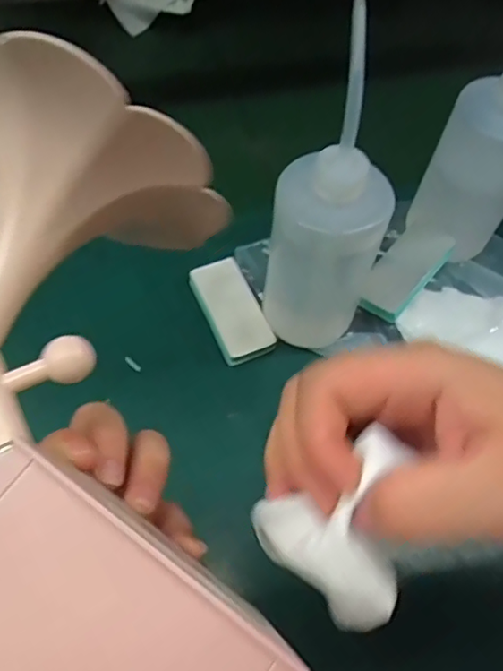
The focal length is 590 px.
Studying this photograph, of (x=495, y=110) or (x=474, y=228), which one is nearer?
(x=495, y=110)

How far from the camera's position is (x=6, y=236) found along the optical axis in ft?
0.720

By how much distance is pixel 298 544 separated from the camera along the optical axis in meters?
0.223

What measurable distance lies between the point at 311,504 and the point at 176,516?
0.267 feet

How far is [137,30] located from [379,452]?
65.3 cm

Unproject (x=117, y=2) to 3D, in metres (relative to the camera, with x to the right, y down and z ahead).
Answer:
(-0.157, -0.391, 0.694)

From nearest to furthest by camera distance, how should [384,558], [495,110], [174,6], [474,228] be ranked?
[384,558] → [495,110] → [474,228] → [174,6]

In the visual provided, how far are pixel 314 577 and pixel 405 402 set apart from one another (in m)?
0.075

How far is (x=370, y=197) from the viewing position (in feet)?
1.214

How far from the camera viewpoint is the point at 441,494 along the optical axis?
20.2 centimetres

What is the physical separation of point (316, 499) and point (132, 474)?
0.089 m

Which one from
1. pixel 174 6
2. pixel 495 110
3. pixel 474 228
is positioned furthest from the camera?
pixel 174 6

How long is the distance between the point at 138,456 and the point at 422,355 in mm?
139

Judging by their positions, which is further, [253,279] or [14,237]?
[253,279]

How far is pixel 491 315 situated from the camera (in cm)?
49.4

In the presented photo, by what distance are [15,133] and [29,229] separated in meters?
0.035

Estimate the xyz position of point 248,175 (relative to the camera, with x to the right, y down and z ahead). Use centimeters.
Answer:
(-0.3, -16.6, 60.8)

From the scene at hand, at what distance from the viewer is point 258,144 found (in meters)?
0.622

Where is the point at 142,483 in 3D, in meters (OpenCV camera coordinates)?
(-0.048, 0.065, 0.259)

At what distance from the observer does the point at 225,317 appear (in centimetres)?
46.6

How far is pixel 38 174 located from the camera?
0.219 m

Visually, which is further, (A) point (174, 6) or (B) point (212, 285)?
(A) point (174, 6)

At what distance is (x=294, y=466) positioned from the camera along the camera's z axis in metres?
0.225
